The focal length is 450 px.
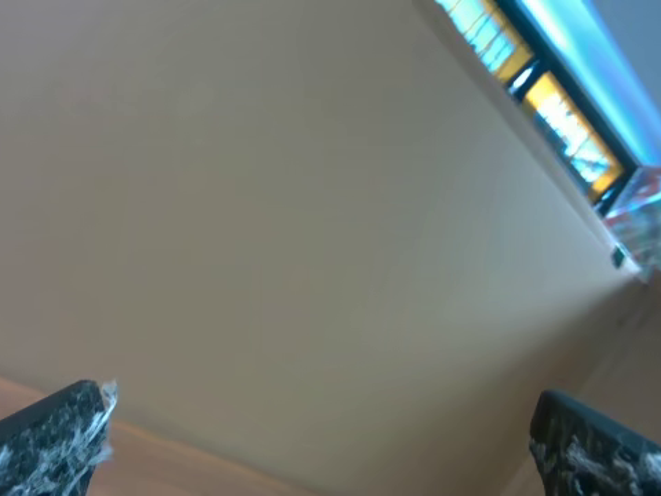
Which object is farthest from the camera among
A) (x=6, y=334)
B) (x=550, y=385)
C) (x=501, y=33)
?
(x=501, y=33)

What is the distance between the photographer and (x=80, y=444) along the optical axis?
0.281 feet

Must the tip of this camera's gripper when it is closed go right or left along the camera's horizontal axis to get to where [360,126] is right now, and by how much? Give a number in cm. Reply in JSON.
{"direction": "right", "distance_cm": 4.5}

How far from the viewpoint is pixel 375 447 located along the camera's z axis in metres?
0.84

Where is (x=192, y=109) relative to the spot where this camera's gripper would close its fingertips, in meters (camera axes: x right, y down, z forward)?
(-0.172, -0.208, 0.465)

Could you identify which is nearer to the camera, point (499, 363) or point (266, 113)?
point (266, 113)

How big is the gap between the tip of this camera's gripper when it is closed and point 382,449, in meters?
0.84

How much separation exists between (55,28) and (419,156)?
499mm

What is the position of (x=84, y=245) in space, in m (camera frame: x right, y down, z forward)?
(-0.313, -0.003, 0.562)

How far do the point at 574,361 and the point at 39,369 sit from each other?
1.02 metres

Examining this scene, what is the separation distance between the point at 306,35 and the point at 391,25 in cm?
12.6

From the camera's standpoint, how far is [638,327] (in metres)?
0.97

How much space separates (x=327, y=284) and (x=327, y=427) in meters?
0.28

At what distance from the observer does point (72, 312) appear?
22.80 inches

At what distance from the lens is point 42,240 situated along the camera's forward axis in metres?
0.54

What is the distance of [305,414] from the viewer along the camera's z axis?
762 mm

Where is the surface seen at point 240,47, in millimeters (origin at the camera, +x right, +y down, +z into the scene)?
(-113, -251, 557)

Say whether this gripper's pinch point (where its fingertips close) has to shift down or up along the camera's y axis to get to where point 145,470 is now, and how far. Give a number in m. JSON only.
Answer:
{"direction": "down", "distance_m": 0.255}

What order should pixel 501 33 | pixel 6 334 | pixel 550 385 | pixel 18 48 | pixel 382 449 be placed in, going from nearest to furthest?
pixel 18 48
pixel 6 334
pixel 382 449
pixel 550 385
pixel 501 33

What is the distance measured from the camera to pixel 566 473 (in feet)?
0.28

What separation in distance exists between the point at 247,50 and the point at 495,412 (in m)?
0.84

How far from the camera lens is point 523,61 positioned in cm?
204.6

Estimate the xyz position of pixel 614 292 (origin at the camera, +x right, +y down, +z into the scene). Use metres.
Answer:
(0.615, 0.097, 0.968)

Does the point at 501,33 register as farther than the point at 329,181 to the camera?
Yes

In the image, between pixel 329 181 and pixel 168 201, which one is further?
pixel 329 181

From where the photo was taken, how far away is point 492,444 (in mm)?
967

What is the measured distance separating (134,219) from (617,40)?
2238mm
